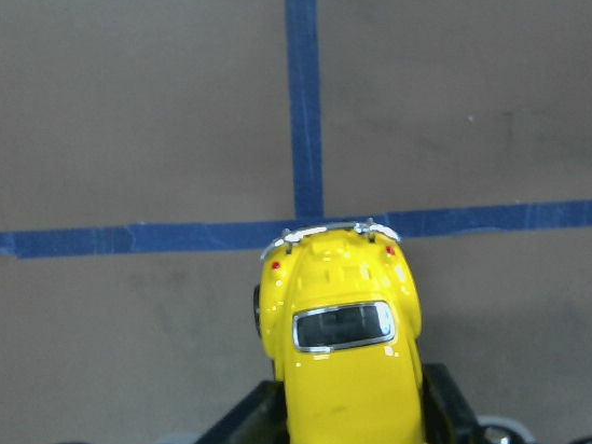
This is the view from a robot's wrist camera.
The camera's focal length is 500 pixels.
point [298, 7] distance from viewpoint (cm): 16
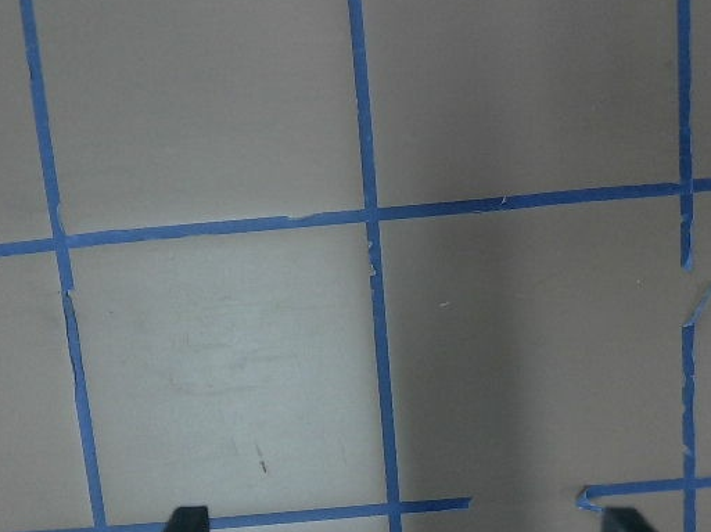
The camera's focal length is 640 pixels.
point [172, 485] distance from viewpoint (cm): 52
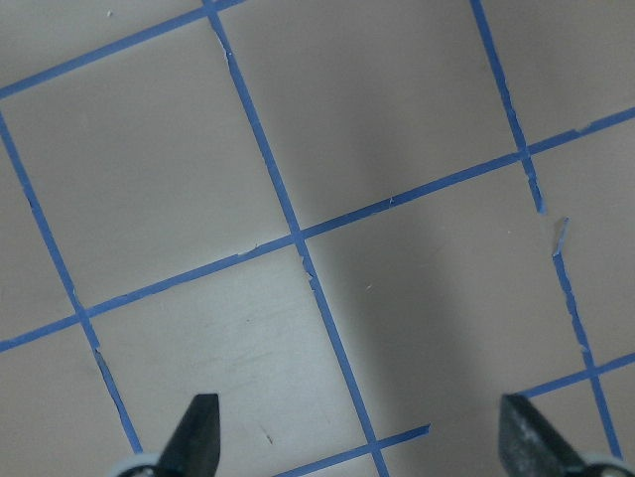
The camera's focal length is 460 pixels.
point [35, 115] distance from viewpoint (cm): 46
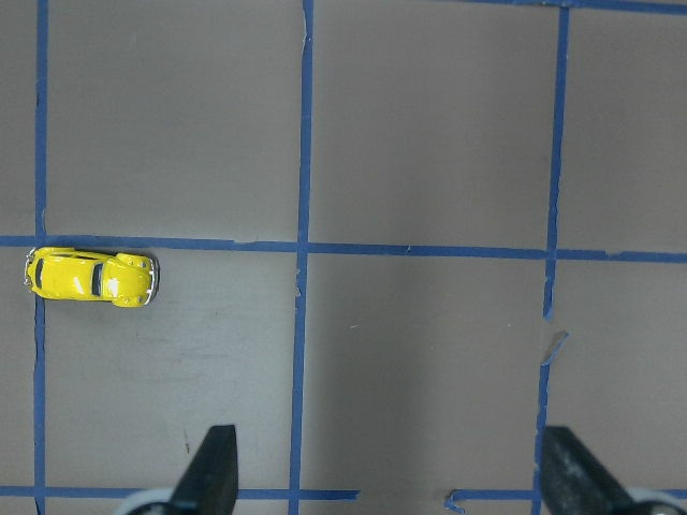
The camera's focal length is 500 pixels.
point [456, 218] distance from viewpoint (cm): 48
